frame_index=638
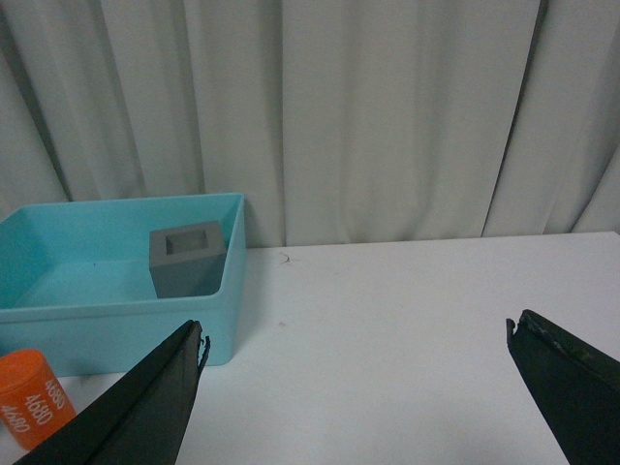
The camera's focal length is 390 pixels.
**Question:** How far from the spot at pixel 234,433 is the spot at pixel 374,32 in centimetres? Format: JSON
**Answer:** {"value_cm": 46.0}

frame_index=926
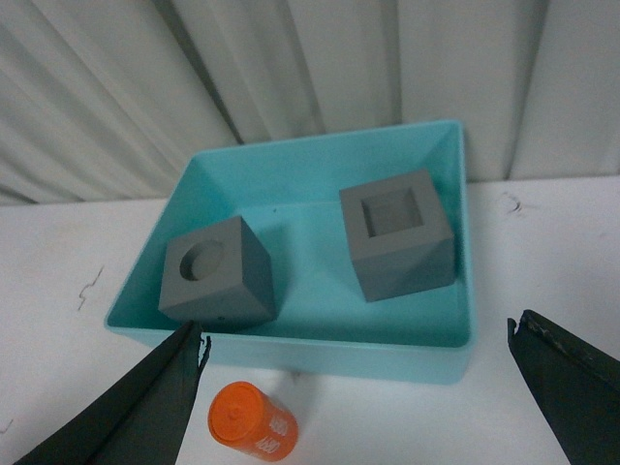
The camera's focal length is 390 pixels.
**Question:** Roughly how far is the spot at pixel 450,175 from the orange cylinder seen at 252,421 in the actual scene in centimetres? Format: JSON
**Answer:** {"value_cm": 29.8}

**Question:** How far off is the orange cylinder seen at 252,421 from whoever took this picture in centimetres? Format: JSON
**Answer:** {"value_cm": 27.9}

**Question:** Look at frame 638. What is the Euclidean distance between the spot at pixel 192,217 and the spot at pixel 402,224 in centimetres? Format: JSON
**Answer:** {"value_cm": 32.4}

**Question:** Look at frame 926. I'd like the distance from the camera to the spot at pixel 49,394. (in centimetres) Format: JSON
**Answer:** {"value_cm": 45.7}

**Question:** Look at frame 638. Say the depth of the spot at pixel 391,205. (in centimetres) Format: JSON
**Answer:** {"value_cm": 59.5}

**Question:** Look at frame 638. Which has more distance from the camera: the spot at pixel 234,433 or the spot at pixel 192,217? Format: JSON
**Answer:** {"value": "spot at pixel 192,217"}

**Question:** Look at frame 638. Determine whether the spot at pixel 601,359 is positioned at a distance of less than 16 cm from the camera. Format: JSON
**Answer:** {"value": true}

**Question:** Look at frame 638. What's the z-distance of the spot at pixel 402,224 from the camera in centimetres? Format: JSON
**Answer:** {"value_cm": 61.6}

